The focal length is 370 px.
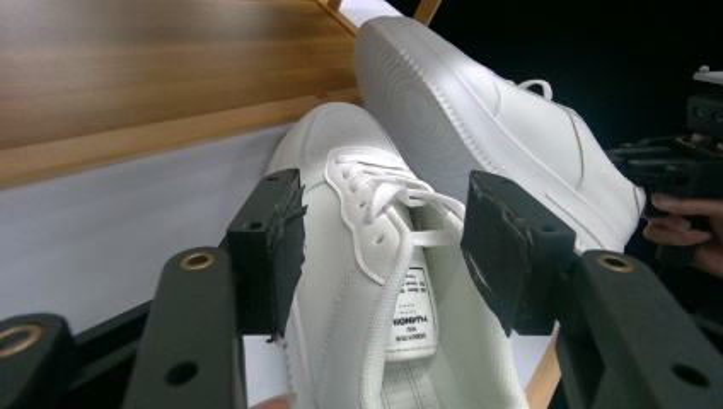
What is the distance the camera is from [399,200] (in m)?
0.190

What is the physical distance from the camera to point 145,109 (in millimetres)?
271

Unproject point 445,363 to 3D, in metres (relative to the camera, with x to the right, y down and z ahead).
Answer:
(0.045, 0.084, 0.196)

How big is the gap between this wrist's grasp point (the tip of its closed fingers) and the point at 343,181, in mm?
93

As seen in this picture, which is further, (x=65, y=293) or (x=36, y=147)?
(x=36, y=147)

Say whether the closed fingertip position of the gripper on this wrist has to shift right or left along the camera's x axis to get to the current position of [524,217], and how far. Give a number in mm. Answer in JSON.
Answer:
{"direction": "right", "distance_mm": 32}

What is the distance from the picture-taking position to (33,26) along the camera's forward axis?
28.0 cm

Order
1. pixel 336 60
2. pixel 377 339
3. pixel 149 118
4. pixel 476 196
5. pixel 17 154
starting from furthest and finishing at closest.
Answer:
pixel 336 60
pixel 149 118
pixel 17 154
pixel 377 339
pixel 476 196

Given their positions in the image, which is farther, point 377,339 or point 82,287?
point 82,287

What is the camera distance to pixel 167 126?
267 mm

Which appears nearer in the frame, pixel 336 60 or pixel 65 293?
pixel 65 293

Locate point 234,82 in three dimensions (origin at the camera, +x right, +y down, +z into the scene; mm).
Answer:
(-115, -110, 332)

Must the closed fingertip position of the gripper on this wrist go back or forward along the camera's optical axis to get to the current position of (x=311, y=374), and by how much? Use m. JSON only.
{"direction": "forward", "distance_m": 0.056}

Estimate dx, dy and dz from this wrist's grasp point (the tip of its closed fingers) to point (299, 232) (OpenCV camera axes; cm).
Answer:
(-2.2, 1.3, -0.2)

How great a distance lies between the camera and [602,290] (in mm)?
65

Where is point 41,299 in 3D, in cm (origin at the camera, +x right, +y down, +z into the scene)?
(-15.5, 4.6, 17.7)

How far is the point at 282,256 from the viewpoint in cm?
8.7

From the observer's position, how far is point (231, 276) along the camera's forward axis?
0.072m

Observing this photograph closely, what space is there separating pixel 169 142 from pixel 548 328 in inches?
10.22

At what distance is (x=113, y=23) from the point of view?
31.9 centimetres

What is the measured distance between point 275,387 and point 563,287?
165 mm

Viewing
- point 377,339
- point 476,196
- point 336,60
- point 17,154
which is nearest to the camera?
point 476,196

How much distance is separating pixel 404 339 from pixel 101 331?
0.458ft

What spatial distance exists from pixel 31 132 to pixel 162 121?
0.074 metres

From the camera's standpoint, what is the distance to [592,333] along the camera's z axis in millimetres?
64

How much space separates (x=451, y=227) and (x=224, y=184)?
0.162m
